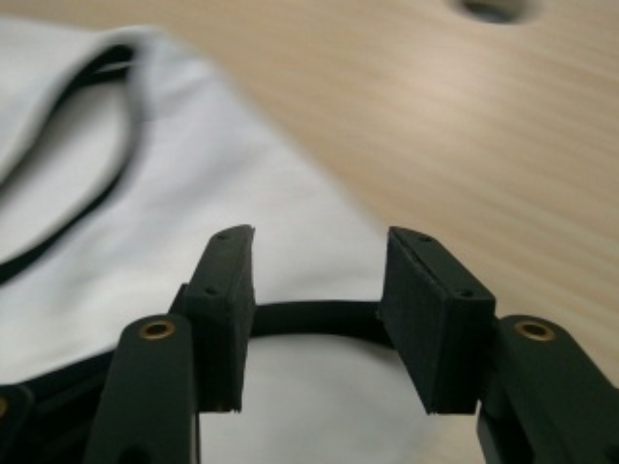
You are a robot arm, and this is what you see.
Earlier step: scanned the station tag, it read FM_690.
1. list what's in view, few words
white fabric item, black straps, wooden surface, black gripper jaws
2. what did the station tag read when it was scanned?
FM_690
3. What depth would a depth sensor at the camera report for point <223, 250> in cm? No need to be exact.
Roughly 9 centimeters.
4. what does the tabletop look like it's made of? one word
wood
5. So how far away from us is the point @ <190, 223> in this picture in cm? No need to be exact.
It's about 18 centimeters away.
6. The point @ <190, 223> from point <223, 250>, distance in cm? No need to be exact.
Just about 9 centimeters.
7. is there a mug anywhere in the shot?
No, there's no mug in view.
